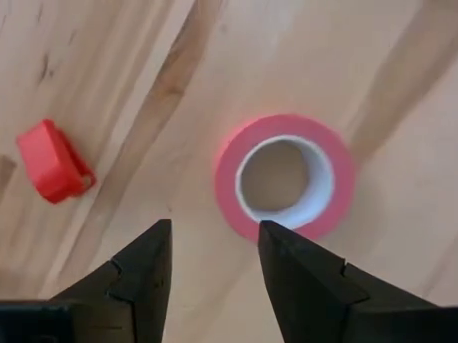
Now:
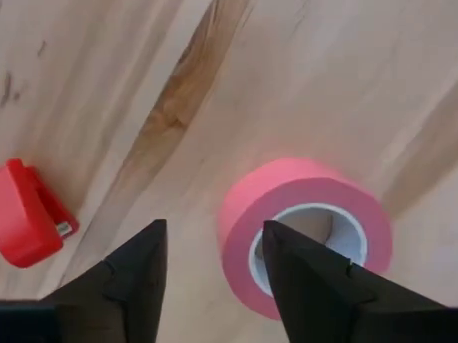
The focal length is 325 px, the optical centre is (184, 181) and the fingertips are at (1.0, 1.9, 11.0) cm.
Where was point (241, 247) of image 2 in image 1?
[228, 178]
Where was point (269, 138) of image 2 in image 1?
[250, 99]
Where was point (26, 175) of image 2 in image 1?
[57, 133]
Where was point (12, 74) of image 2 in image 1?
[48, 56]
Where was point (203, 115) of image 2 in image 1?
[195, 83]
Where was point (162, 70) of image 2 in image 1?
[162, 50]
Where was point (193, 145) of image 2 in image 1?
[189, 106]
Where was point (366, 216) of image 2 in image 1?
[328, 145]
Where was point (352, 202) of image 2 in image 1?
[316, 134]
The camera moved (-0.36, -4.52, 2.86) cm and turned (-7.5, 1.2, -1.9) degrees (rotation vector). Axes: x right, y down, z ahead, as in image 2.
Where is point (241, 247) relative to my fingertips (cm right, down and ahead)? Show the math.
In image 1: (228, 178)
Lens distortion: small
With the camera's turn undone = (228, 178) rotated by (7.5, -1.2, 1.9) degrees = (222, 137)
Parallax in y = 137 − 247 = -110 px
Pixels from centre = 137 − 181 = -44 px
Depth = (focal length × move down − pixels from centre × move ahead) / parallax = (325 × (-4.52) − (-44) × 2.86) / (-110) = (-1469 − (-125.84)) / (-110) = -1343.16 / (-110) = 12.2 cm
Right of the camera = (x − centre x) × depth / focal length = (241 − 184) × 12.2 / 325 = 2.1 cm
Down from the camera = (y − centre y) × depth / focal length = (247 − 181) × 12.2 / 325 = 2.5 cm
Offset = (right, down, depth) − fingertips = (2.1, 2.5, 12.2) − (1.0, 1.9, 11.0) = (1.1, 0.6, 1.2) cm
If I closed now, would that point be between the fingertips? maybe
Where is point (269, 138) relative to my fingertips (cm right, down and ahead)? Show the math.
In image 1: (250, 99)
Lens distortion: small
With the camera's turn undone = (250, 99) rotated by (7.5, -1.2, 1.9) degrees = (249, 55)
Parallax in y = 55 − 138 = -83 px
Pixels from centre = 55 − 181 = -126 px
Depth = (focal length × move down − pixels from centre × move ahead) / parallax = (325 × (-4.52) − (-126) × 2.86) / (-83) = (-1469 − (-360.36)) / (-83) = -1108.64 / (-83) = 13.4 cm
Right of the camera = (x − centre x) × depth / focal length = (269 − 184) × 13.4 / 325 = 3.5 cm
Down from the camera = (y − centre y) × depth / focal length = (138 − 181) × 13.4 / 325 = -1.8 cm
Offset = (right, down, depth) − fingertips = (3.5, -1.8, 13.4) − (1.0, 1.9, 11.0) = (2.5, -3.7, 2.4) cm
If I closed now, would that point be between the fingertips? no
